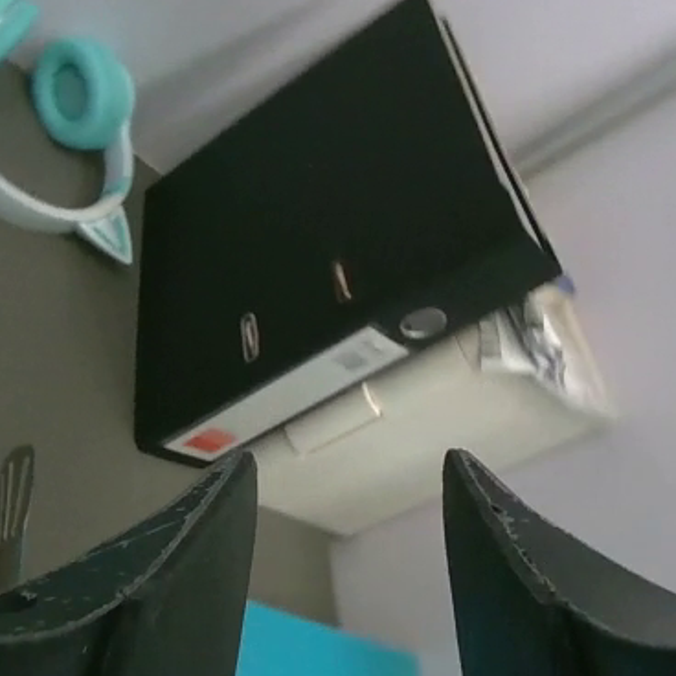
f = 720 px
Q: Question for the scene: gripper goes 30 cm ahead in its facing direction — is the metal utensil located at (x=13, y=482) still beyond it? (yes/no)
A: no
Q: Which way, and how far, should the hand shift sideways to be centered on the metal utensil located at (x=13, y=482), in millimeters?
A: 207 to the left
